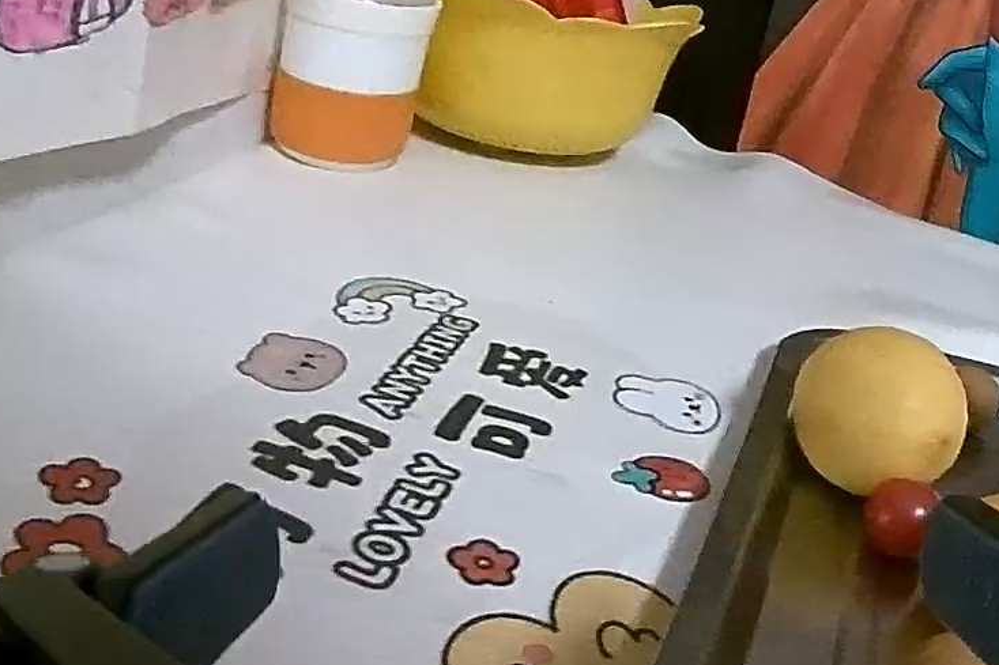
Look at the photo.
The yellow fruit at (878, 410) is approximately 2.3 inches in width.
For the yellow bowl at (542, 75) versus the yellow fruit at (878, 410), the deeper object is the yellow bowl.
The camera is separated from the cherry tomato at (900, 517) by 11.3 inches.
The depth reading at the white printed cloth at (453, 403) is 12.8 inches.
